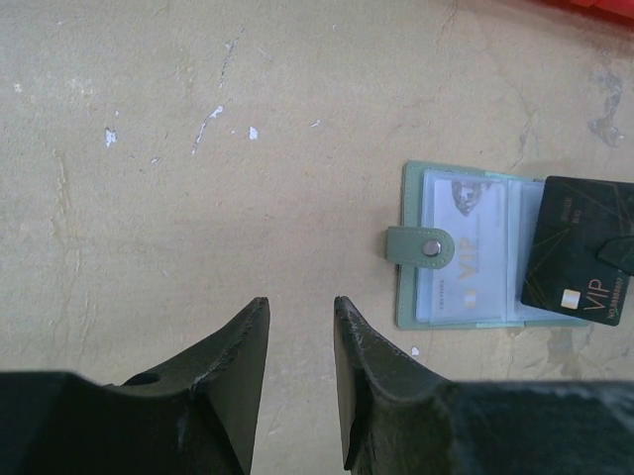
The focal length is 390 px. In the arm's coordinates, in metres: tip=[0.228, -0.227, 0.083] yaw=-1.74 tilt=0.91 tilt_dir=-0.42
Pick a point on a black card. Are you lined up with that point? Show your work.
Black card: at (584, 213)
Spot straight below the gripper: (267, 289)
Offset right in the picture ≈ 0.187 m
Offset up in the picture ≈ 0.046 m
Picture right, in the arm's axes = (cos(yaw), sin(yaw)) = (cos(-1.74), sin(-1.74)) = (-0.168, -0.986)
Picture up, in the arm's axes = (-sin(yaw), cos(yaw)) = (0.986, -0.168)
Move = offset right * picture right + offset up * picture up = 0.187 * (-0.168, -0.986) + 0.046 * (0.986, -0.168) = (0.014, -0.192) m
New position = tip + move = (0.228, -0.227) + (0.014, -0.192) = (0.242, -0.419) m
Distance to move = sqrt(0.014^2 + (-0.192)^2) = 0.193 m
Lined up (within 0.02 m)? 0.193 >= 0.02, so no
